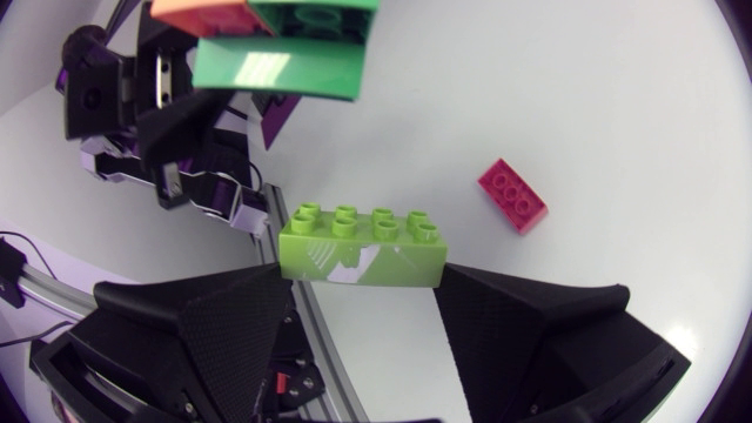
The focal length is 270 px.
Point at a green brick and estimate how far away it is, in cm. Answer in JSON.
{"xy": [377, 248], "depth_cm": 10.3}
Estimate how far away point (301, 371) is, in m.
0.270
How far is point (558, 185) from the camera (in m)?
0.188
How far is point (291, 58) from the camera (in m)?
0.074
